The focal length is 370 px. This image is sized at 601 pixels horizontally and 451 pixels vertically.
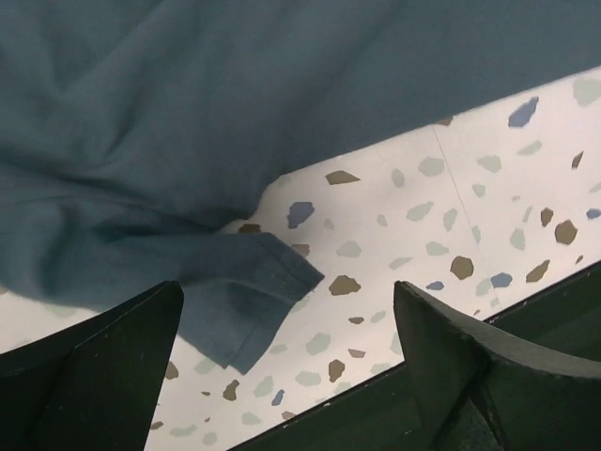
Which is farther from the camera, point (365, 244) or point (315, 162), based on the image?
point (365, 244)

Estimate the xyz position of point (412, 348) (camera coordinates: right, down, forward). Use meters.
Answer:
(0.036, 0.040, 0.123)

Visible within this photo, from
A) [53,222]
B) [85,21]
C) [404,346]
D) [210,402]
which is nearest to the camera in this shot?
[404,346]

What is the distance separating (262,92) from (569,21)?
0.159 m

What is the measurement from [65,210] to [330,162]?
0.136 meters

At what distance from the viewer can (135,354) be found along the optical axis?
0.107 m

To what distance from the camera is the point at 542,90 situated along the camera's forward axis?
0.641 ft

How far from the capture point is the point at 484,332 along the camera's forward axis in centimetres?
9.1

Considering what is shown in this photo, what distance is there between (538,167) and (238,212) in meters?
0.176

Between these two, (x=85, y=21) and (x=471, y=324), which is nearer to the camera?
(x=471, y=324)

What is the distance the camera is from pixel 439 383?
0.329 feet

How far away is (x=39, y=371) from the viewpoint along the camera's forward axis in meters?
0.068

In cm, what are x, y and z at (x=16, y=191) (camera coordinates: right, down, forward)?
(-14.4, -1.8, 17.9)

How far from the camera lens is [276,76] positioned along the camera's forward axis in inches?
6.94

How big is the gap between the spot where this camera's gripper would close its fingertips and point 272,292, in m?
0.040

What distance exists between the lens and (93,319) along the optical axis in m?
0.100

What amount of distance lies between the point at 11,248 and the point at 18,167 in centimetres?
4.0

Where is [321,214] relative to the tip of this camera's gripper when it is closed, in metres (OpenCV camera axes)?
(0.017, -0.032, 0.060)

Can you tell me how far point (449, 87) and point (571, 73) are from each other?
0.225ft

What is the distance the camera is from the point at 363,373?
0.853ft

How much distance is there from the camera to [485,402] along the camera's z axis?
76mm

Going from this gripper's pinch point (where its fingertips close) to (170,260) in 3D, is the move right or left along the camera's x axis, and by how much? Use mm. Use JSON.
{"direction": "left", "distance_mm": 59}

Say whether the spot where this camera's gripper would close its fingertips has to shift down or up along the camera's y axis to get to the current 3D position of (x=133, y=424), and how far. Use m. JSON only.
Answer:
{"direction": "down", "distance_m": 0.033}

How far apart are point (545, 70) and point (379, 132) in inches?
3.67

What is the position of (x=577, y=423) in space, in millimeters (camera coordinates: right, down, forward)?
(40, 29, 54)

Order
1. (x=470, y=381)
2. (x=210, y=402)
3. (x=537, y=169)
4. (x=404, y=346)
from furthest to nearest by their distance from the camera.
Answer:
(x=210, y=402)
(x=537, y=169)
(x=404, y=346)
(x=470, y=381)
